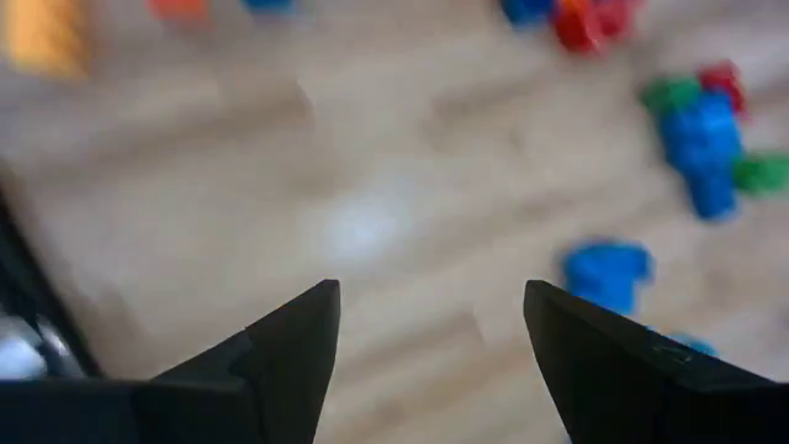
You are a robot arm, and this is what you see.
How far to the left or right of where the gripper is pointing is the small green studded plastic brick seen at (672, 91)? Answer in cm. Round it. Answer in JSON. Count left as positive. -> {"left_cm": -23}
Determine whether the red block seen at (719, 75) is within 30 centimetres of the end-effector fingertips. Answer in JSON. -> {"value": false}
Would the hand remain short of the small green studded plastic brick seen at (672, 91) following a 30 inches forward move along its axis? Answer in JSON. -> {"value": false}
